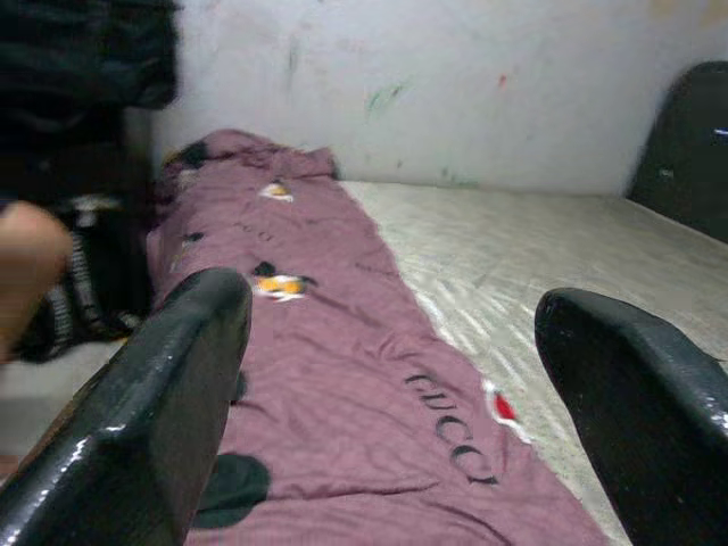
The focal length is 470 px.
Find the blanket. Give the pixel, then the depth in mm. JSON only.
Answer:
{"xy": [330, 375], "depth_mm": 645}

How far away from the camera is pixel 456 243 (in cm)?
121.2

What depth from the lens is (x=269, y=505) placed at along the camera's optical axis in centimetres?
45.3

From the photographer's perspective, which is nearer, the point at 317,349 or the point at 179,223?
the point at 317,349

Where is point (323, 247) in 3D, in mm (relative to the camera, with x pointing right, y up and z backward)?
(-99, 54, -1012)

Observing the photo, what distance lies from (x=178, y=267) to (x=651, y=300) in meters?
1.054

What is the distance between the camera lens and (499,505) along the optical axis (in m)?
0.479

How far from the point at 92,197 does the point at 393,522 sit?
3.226 feet

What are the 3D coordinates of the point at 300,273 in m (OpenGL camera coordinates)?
(-0.131, -0.003, -0.893)

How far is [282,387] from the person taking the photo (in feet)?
2.016

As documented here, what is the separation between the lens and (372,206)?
1370 mm

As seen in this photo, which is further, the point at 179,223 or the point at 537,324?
the point at 179,223

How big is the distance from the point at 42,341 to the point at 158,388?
4.301 feet

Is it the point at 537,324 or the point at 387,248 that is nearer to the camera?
the point at 537,324

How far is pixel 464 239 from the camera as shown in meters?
1.248

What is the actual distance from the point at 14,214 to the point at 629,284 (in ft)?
4.155

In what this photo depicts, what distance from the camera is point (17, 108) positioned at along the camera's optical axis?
35.33 inches

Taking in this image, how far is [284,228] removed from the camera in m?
1.059
